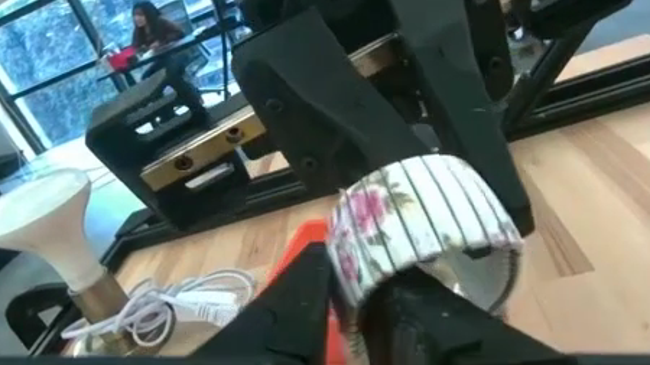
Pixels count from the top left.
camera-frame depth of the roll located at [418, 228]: 3.4 inches
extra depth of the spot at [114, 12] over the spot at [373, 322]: 160.2 inches
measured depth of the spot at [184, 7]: 161.1 inches
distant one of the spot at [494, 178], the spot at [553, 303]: the spot at [553, 303]
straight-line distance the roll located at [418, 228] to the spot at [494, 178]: 0.8 inches
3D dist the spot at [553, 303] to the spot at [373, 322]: 10.6 inches
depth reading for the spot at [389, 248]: 3.4 inches
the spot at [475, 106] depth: 4.1 inches
